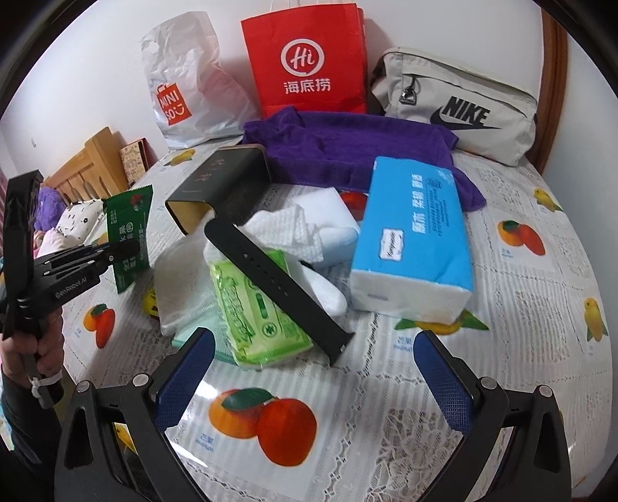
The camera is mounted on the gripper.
### Along the viewing direction, how far away is the red paper bag at [305, 62] (millimeters)?
338 millimetres

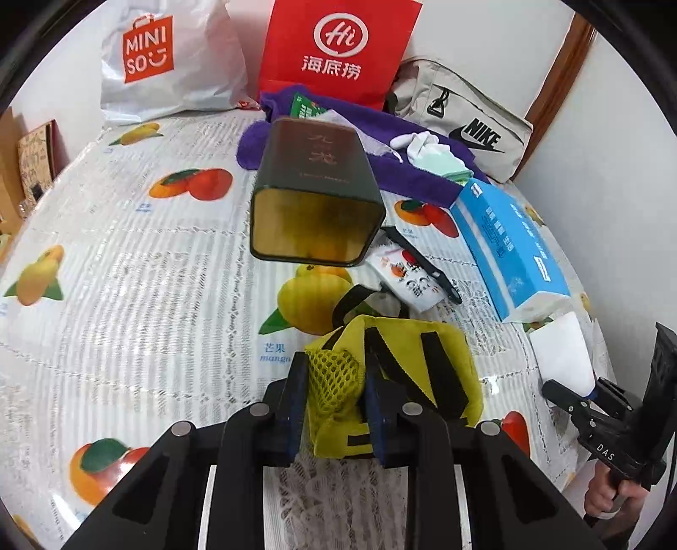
### Along the viewing direction, how far away is the fruit-print tablecloth at [127, 275] (millimeters)?
139 millimetres

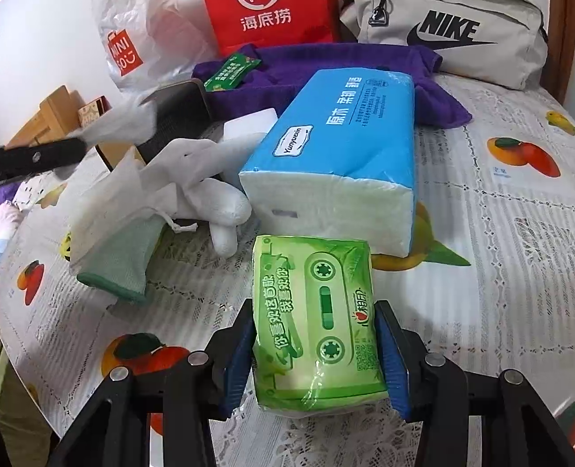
### Along the viewing direction, how far away is the blue tissue pack at [347, 142] (millimeters)?
129 millimetres

